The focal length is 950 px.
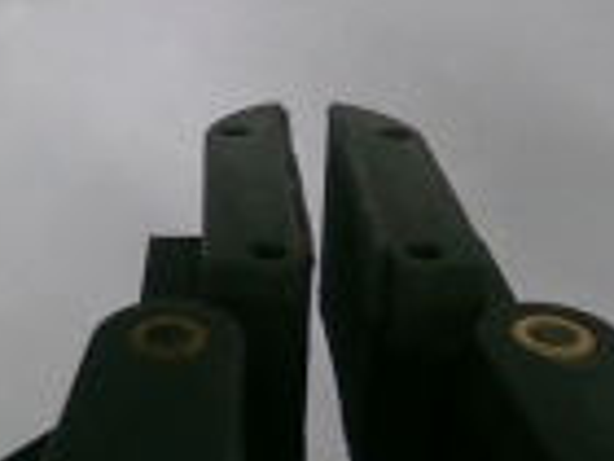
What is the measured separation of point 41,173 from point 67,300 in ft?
0.072

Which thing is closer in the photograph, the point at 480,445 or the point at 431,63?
the point at 480,445

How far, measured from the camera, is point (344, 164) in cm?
9.4

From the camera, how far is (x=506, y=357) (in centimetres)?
7.1

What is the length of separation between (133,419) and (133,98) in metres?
0.100

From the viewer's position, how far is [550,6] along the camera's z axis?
0.500 feet

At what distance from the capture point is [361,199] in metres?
0.086

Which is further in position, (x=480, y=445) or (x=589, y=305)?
(x=589, y=305)

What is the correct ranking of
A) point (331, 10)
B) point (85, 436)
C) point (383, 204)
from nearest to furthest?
point (85, 436) → point (383, 204) → point (331, 10)

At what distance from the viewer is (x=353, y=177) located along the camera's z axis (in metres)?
0.090

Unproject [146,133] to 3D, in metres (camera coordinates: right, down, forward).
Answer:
(-0.027, -0.016, 0.155)

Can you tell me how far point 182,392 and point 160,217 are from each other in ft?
0.311

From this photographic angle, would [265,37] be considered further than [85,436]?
Yes

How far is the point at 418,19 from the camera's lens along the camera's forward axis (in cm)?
15.3

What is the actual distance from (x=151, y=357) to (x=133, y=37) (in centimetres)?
9.6

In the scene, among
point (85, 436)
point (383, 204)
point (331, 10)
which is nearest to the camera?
point (85, 436)

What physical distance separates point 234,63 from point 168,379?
3.75 inches

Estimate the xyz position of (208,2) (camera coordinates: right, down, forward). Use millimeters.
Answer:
(-16, -37, 152)

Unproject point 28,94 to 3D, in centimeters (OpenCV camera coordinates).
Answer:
(-4.7, -2.3, 15.5)

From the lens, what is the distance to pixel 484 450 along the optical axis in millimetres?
73

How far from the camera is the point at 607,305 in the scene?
159 millimetres

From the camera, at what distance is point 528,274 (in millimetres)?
158

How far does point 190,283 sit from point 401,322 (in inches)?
0.74
